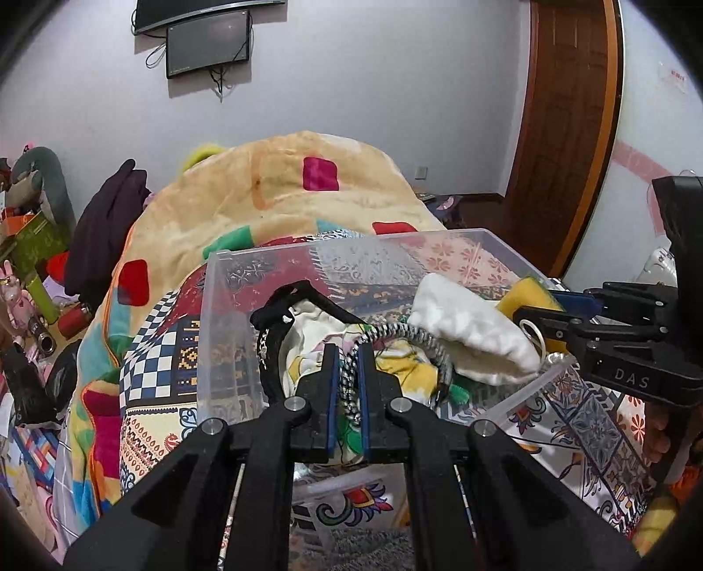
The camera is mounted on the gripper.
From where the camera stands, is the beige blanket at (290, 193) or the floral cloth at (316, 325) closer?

the floral cloth

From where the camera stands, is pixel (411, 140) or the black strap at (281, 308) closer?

the black strap at (281, 308)

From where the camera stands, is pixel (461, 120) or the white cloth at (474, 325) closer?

the white cloth at (474, 325)

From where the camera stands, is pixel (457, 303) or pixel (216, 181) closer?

pixel (457, 303)

